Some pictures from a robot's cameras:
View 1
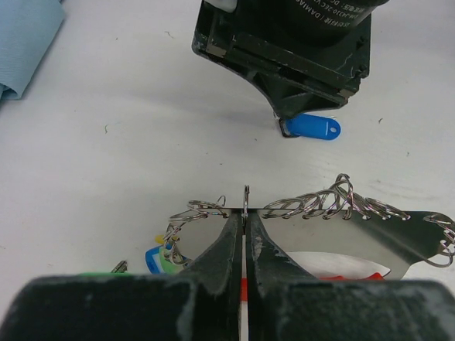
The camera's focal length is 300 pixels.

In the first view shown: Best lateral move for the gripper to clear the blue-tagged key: left.
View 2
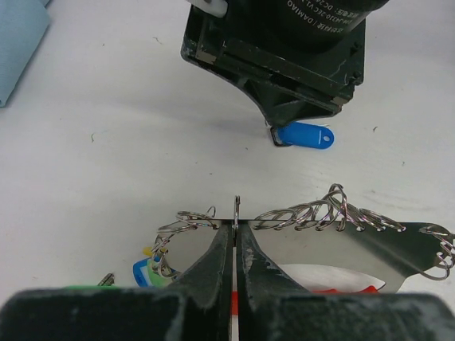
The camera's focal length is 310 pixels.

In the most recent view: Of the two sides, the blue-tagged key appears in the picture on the right.
